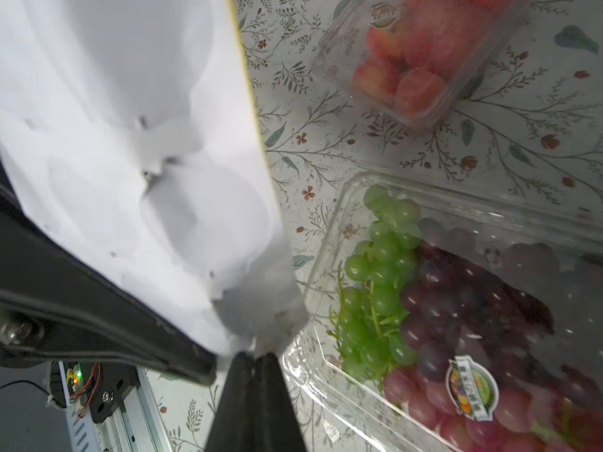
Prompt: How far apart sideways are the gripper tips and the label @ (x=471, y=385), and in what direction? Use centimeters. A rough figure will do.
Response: My estimate is 10 centimeters to the right.

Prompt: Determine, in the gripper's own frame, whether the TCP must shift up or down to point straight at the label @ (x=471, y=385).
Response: Shift down.

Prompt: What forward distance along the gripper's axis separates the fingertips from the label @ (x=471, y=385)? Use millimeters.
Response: 42 millimeters forward.

